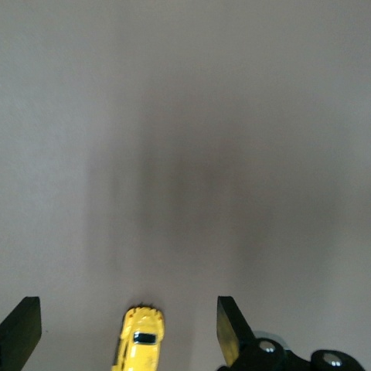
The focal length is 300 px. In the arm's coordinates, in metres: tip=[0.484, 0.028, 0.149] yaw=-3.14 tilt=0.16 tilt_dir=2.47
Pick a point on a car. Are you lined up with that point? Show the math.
Car: at (142, 343)
Spot straight below the gripper: (120, 222)
Gap right in the image ≈ 0.017 m
Gap up in the image ≈ -0.119 m
Image right, in the arm's axes = (cos(yaw), sin(yaw)) = (cos(-3.14), sin(-3.14)) = (-1.000, -0.002)
Image up, in the arm's axes = (-sin(yaw), cos(yaw)) = (0.002, -1.000)
Move = gap right * image right + gap up * image up = 0.017 * (-1.000, -0.002) + (-0.119) * (0.002, -1.000) = (-0.017, 0.119) m
New position = tip + move = (0.484, 0.028) + (-0.017, 0.119) = (0.467, 0.147) m
Distance to move = sqrt((-0.017)^2 + 0.119^2) = 0.120 m
Lined up (within 0.02 m)? 0.120 >= 0.02, so no
